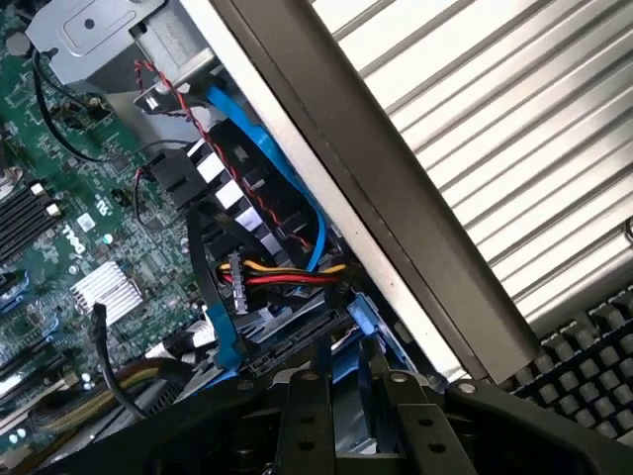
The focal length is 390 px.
estimated depth of the spot at (628, 245) = 13.5 in.
lens-to-spot at (441, 267) distance = 6.9 in.
nearest pick (the spot at (171, 346), the spot at (549, 249)) = The spot at (171, 346).
viewer distance to the spot at (540, 282) = 13.9 in.
